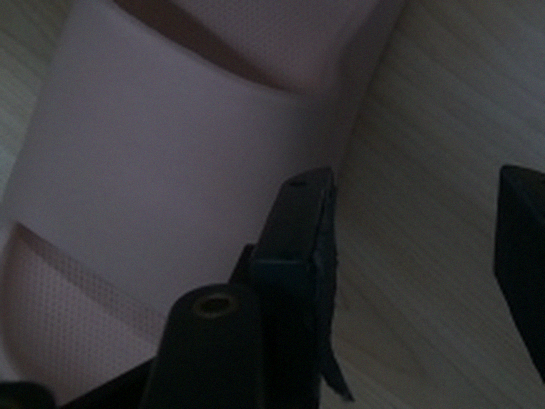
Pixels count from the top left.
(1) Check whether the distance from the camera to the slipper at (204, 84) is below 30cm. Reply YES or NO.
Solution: YES
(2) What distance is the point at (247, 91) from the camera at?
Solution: 14cm
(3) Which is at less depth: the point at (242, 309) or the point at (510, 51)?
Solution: the point at (242, 309)
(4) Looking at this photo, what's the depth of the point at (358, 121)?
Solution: 22cm
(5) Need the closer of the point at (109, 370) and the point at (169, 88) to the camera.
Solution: the point at (169, 88)
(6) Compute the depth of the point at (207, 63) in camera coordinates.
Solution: 14cm
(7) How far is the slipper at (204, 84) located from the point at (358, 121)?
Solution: 9cm
